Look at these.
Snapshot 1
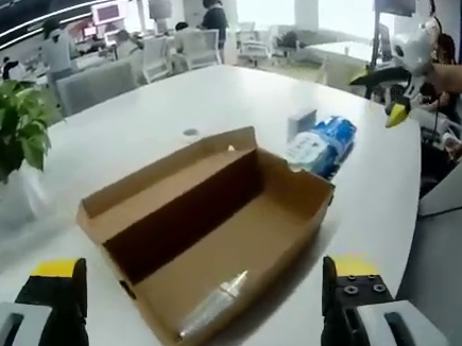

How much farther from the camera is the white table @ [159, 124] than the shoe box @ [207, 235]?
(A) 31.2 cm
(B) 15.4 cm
(A) 31.2 cm
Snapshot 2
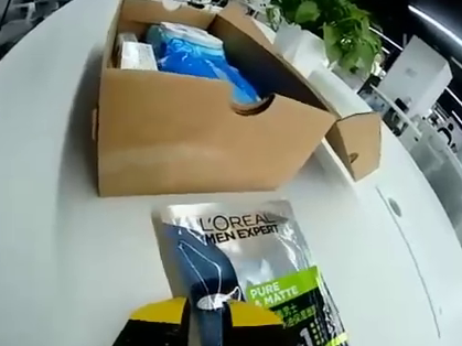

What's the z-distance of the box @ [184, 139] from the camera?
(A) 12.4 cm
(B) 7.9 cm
(A) 12.4 cm
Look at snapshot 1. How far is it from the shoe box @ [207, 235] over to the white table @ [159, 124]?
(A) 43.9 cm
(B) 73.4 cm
(A) 43.9 cm
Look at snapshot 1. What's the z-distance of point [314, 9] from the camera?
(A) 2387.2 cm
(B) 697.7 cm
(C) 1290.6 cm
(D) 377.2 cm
(D) 377.2 cm
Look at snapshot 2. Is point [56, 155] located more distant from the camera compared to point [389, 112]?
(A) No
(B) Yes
(A) No
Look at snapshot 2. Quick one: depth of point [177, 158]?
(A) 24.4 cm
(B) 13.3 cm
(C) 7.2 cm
(B) 13.3 cm
